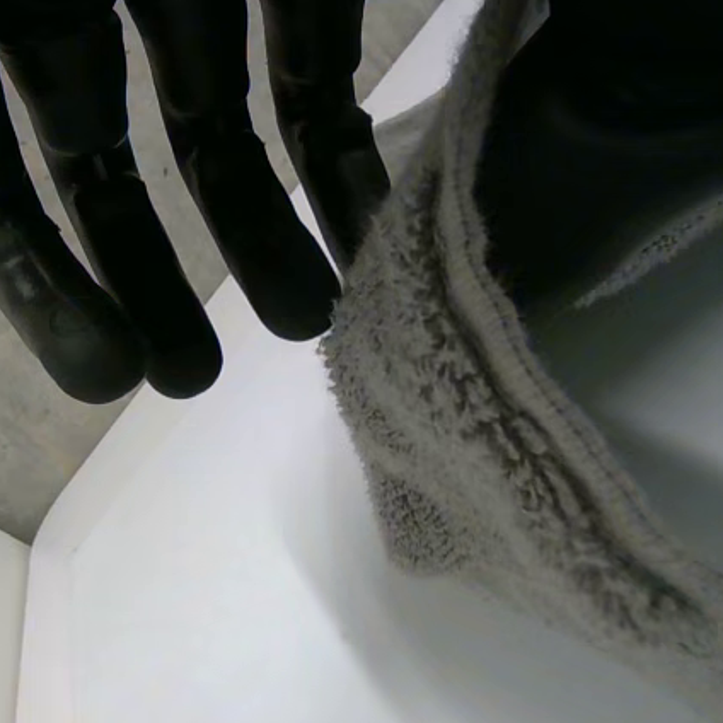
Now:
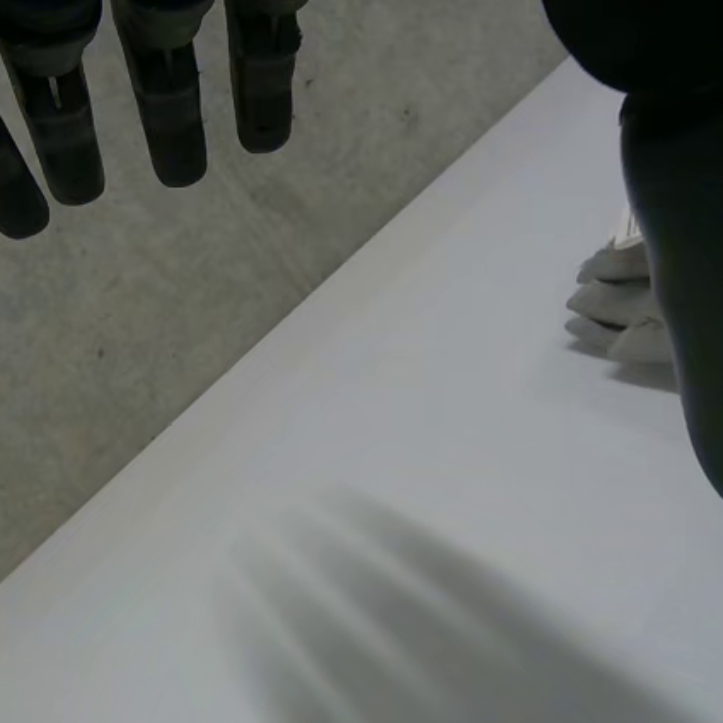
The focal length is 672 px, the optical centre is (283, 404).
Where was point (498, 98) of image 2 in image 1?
out of view
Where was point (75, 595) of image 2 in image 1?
[191, 423]
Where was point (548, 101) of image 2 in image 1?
out of view
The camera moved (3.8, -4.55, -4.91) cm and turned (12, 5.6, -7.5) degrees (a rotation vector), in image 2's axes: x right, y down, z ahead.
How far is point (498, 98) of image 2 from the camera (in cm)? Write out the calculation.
Match in image 1: out of view, so can't triangulate
Estimated depth ≈ 77.6 cm
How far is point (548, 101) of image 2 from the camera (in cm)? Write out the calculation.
Match in image 1: out of view, so can't triangulate
Estimated depth ≈ 69.8 cm
